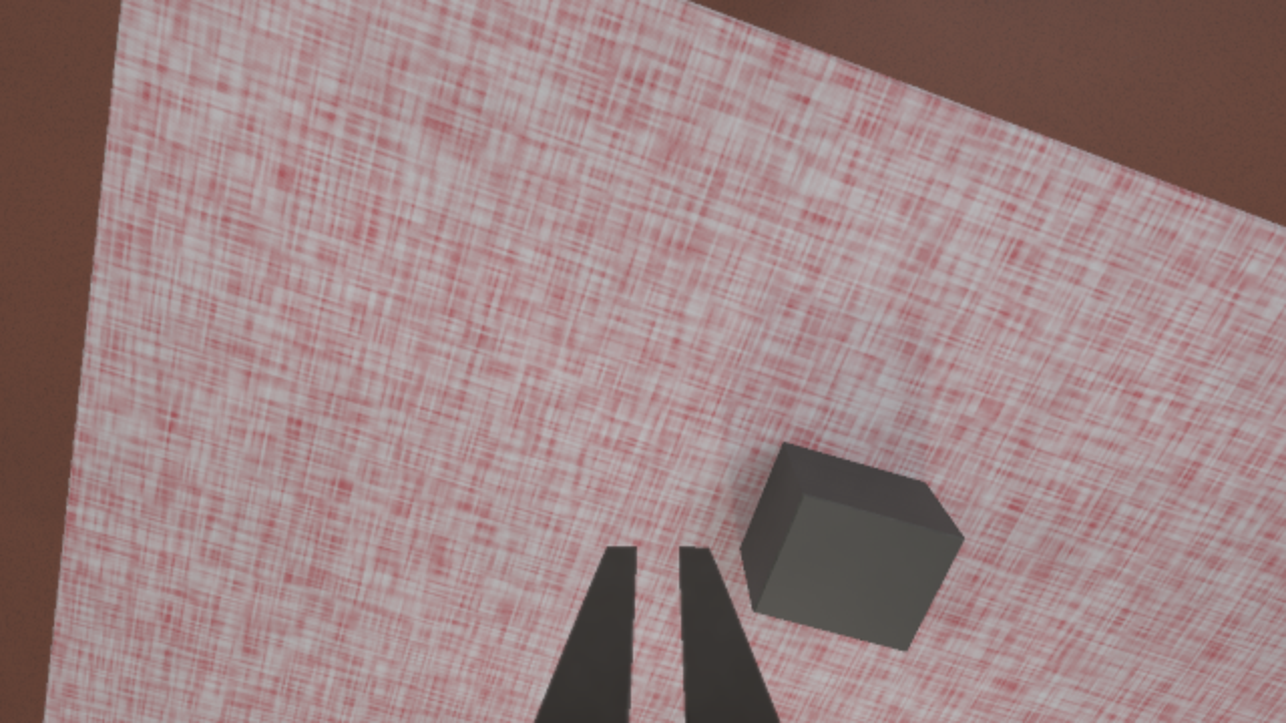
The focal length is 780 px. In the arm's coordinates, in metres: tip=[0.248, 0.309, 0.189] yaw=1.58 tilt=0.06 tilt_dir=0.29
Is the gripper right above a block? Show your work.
Block: at (846, 547)
Spot straight below the gripper: (652, 324)
Error right in the image ≈ 0.080 m
Error up in the image ≈ -0.081 m
Image right, in the arm's axes = (cos(yaw), sin(yaw)) = (cos(1.58), sin(1.58)) = (-0.009, 1.000)
Image up, in the arm's axes = (-sin(yaw), cos(yaw)) = (-1.000, -0.009)
Move = error right × image right + error up × image up = 0.080 × (-0.009, 1.000) + (-0.081) × (-1.000, -0.009) = (0.080, 0.081) m
New position = tip + move = (0.248, 0.309) + (0.080, 0.081) = (0.328, 0.390) m
Distance to move = √(0.080² + 0.081²) = 0.114 m
Lined up (within 0.02 m)? 0.114 ≥ 0.02, so no
